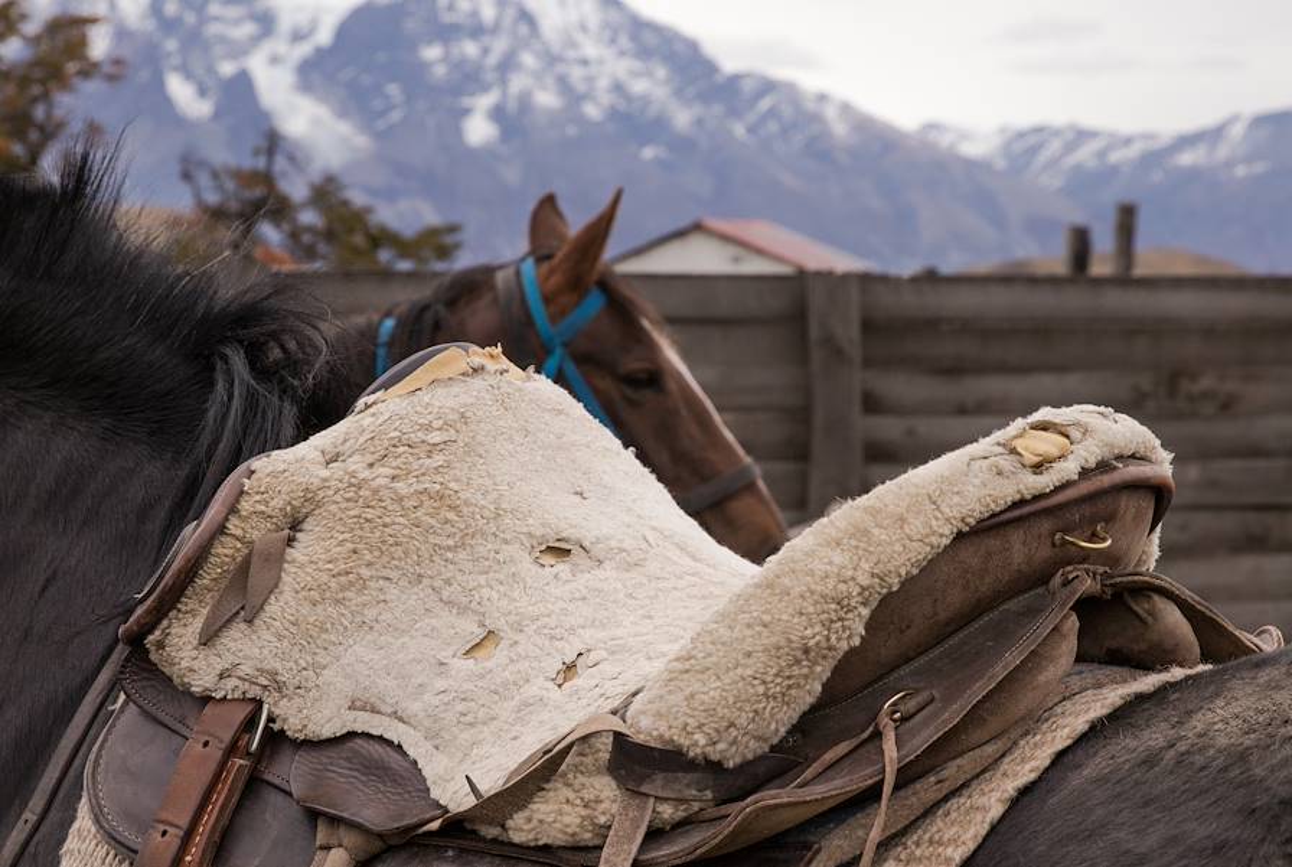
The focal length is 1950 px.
Let me know the depth of the brown horse located at (596, 357).
[A] 591 cm
[B] 1282 cm
[C] 273 cm
=> C
